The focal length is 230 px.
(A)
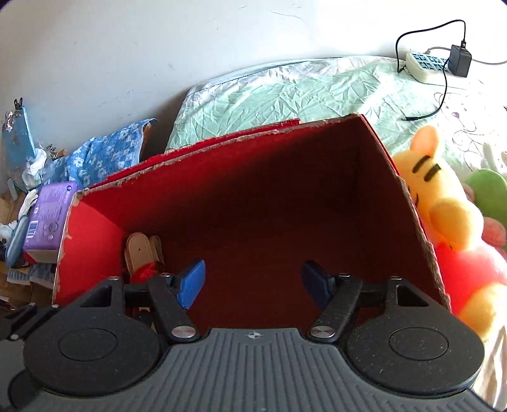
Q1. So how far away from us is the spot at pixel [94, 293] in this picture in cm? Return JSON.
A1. {"estimate_cm": 7}

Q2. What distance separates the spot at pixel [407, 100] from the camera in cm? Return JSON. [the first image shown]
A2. {"estimate_cm": 41}

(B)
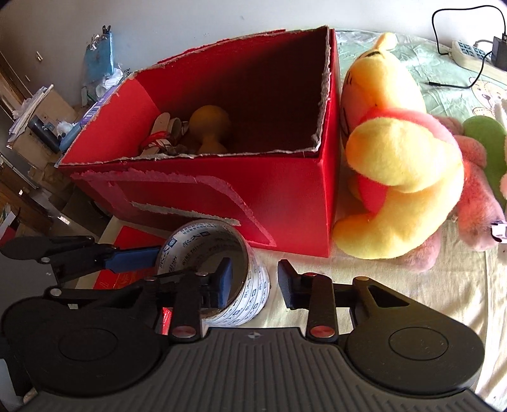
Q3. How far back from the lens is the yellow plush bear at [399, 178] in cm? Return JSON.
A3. {"estimate_cm": 10}

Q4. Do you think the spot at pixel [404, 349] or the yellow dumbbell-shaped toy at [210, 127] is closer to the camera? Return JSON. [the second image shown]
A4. {"estimate": "spot at pixel [404, 349]"}

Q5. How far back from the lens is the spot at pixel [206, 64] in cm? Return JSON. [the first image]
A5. {"estimate_cm": 53}

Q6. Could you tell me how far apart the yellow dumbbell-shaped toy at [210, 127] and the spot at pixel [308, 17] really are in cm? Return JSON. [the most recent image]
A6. {"estimate_cm": 46}

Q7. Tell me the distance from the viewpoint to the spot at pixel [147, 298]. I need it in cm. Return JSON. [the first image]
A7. {"estimate_cm": 8}

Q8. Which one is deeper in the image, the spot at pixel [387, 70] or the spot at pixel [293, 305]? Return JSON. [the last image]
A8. {"estimate": "spot at pixel [387, 70]"}

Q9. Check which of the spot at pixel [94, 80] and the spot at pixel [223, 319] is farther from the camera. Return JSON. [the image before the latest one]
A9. {"estimate": "spot at pixel [94, 80]"}

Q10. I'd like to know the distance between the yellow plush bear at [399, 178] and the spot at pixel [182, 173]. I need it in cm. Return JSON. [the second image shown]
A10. {"estimate_cm": 12}

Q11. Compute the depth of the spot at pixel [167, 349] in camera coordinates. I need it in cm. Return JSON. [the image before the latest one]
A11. {"estimate_cm": 5}

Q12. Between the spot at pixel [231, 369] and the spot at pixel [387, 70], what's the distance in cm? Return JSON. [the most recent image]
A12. {"estimate_cm": 17}

